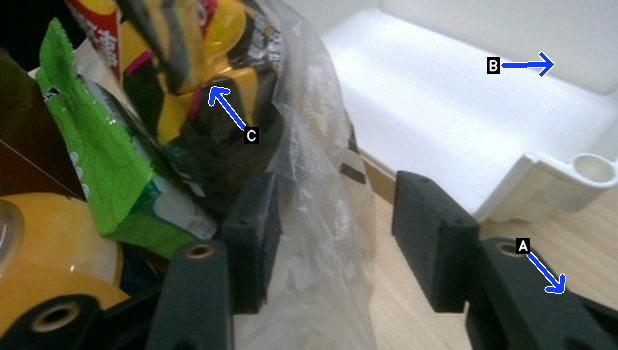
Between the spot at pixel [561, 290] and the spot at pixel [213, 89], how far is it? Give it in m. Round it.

About 0.10m.

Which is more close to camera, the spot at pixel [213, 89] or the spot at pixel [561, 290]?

The spot at pixel [561, 290].

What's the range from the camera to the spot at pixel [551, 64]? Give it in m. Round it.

About 0.28m.

